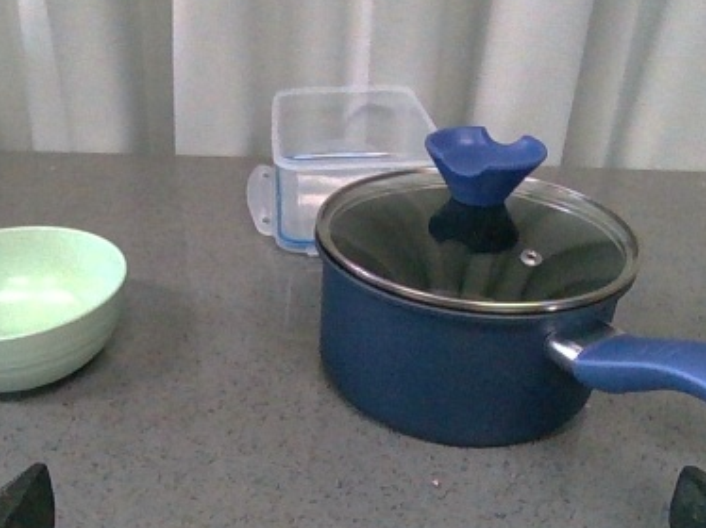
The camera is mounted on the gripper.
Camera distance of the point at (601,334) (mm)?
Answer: about 362 mm
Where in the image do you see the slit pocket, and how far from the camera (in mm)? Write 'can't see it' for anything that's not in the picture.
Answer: can't see it
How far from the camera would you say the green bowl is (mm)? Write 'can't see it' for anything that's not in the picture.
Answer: about 465 mm
